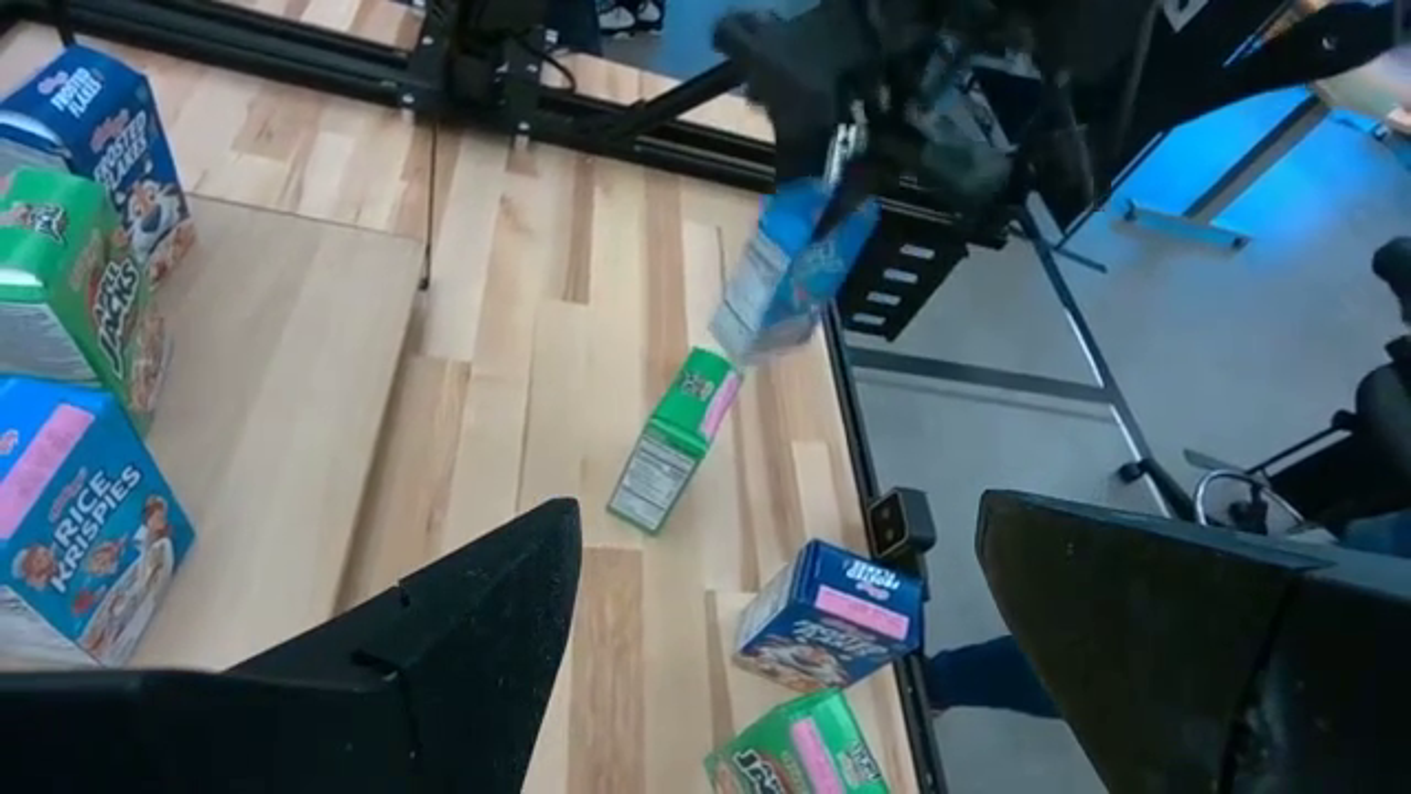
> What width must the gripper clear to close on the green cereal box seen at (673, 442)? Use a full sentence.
A grasp on the green cereal box seen at (673, 442) requires a jaw opening of about 3.9 cm.
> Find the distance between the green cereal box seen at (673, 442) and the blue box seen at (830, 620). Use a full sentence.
The vector from the green cereal box seen at (673, 442) to the blue box seen at (830, 620) has a length of 13.6 cm.
